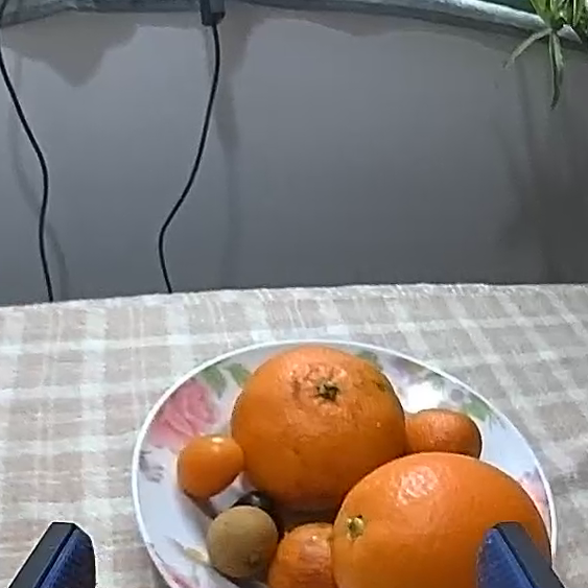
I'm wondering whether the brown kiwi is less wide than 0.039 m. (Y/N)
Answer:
Y
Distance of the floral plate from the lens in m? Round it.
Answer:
0.24 m
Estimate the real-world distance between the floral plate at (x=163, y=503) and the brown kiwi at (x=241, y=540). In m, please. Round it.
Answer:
0.04 m
